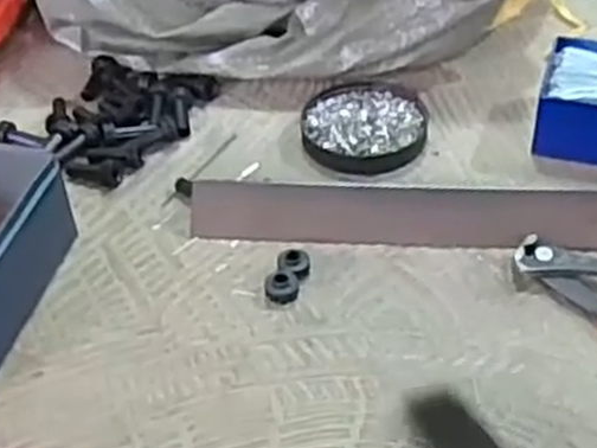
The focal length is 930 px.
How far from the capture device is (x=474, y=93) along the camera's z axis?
2.256ft

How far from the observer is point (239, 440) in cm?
46.2

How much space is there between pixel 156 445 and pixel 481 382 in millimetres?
170

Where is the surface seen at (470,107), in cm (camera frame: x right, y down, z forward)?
(12.4, -8.3, 67.1)

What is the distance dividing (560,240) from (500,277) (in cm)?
4.7

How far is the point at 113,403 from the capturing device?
0.48 metres

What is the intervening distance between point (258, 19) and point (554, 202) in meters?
0.26

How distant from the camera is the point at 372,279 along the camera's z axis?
544mm

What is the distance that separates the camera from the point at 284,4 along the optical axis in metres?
0.69

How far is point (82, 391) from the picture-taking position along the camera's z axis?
489mm

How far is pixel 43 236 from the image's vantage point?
0.54 m

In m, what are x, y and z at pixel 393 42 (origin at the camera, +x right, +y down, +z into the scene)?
(0.066, -0.125, 0.650)

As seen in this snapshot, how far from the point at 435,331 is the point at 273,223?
0.415 ft

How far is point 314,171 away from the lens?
2.062 ft

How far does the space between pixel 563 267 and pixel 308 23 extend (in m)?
0.27

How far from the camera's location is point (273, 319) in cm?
52.2

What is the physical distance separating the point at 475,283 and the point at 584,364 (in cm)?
7.8

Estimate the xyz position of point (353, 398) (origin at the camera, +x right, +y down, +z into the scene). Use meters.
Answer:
(0.028, 0.091, 0.478)
